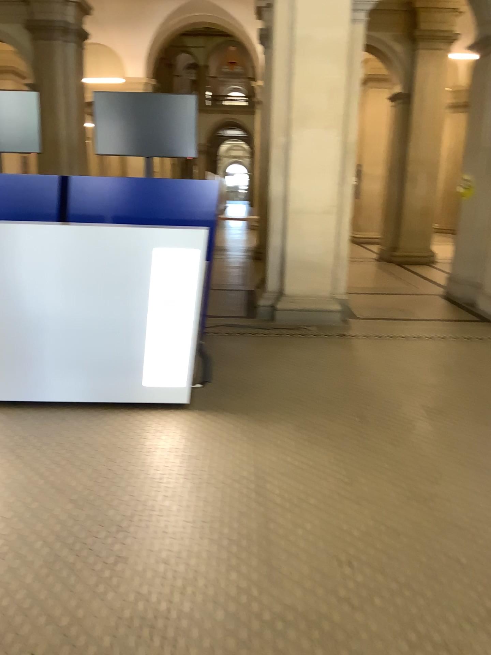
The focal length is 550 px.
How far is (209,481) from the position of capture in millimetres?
2678

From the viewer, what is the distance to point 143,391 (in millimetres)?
3514

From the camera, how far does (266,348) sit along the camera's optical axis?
15.9ft

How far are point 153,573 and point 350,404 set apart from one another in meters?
1.98

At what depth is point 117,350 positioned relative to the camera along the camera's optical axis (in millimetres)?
3434

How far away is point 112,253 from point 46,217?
1766 mm

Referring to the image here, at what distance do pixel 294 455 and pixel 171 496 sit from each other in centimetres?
75

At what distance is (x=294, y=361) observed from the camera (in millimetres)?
4535

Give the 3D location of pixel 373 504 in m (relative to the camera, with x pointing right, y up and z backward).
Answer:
(0.59, -0.82, -2.52)

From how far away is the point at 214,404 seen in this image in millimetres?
3635

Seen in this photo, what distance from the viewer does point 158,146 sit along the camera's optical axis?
191 inches

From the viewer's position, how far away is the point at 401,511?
2.47 meters

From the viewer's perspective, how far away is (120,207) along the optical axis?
475 centimetres

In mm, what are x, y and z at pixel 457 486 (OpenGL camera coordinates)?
(1050, -798, -2709)

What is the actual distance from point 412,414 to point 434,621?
71.2 inches

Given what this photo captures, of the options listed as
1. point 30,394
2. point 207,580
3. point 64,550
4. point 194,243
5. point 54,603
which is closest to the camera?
point 54,603

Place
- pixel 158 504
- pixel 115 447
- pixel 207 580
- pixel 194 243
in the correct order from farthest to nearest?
pixel 194 243
pixel 115 447
pixel 158 504
pixel 207 580

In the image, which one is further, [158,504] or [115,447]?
[115,447]

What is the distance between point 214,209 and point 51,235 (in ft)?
6.24

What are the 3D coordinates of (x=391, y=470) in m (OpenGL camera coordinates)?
(0.75, -0.75, -2.82)

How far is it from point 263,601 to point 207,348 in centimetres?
305

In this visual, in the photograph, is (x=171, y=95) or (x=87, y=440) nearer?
(x=87, y=440)

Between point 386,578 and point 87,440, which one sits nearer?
point 386,578
